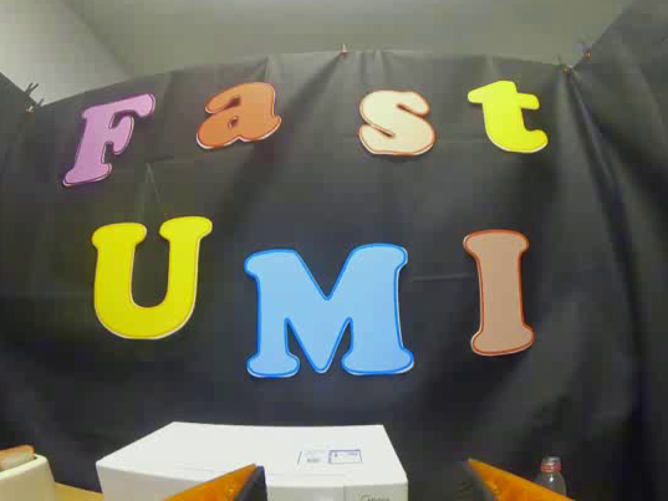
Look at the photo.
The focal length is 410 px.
Question: What's the camera's distance to the surface at 212,85? Measure in mm. Leave out the unit.
Answer: 1038

Question: what depth is the surface at 417,37 at
Measure in mm. Leave out the unit.
Answer: 1850

Question: From the camera, how far is the surface at 370,183? Measure in mm. Leave out the unit.
Answer: 899

